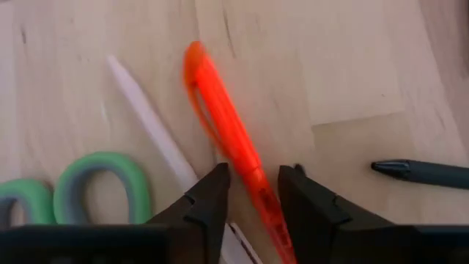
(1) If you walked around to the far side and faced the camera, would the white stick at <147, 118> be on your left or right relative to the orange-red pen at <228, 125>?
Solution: right
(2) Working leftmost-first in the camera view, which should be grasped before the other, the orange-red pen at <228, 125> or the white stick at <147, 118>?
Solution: the white stick
